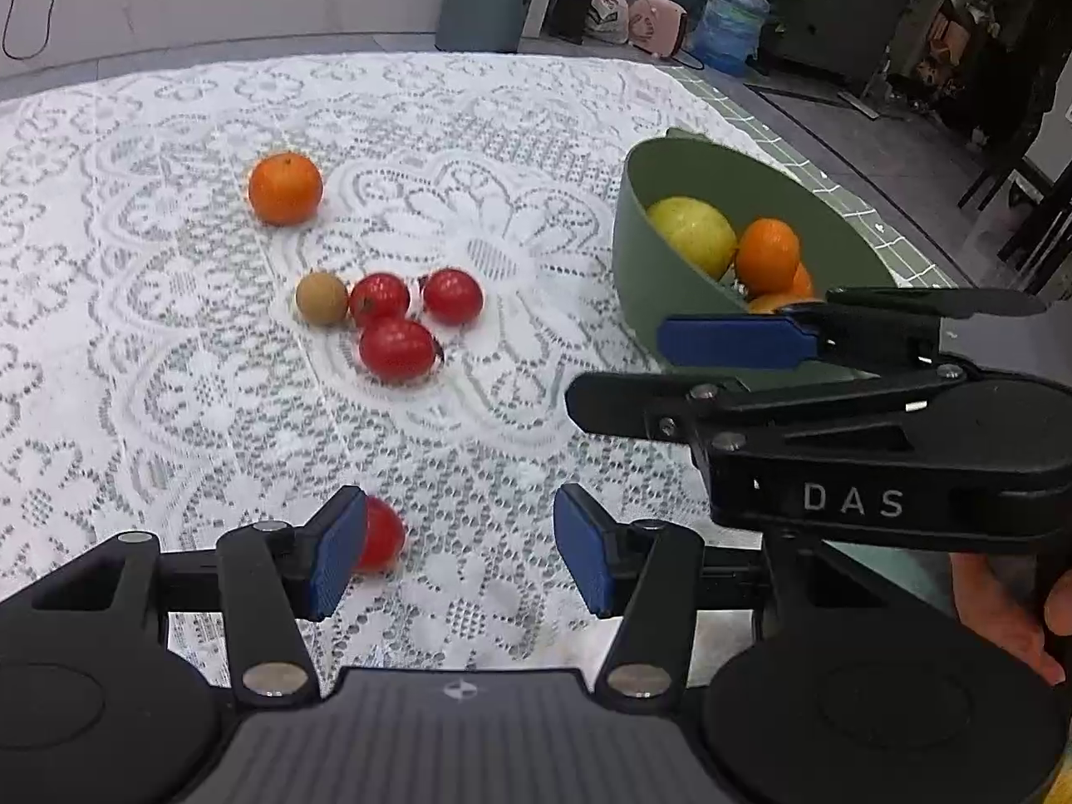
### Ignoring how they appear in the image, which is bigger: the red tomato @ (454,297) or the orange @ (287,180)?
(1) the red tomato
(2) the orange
2

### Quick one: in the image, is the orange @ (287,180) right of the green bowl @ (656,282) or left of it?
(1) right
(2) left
2

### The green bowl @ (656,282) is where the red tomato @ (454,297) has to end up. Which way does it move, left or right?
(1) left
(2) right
2

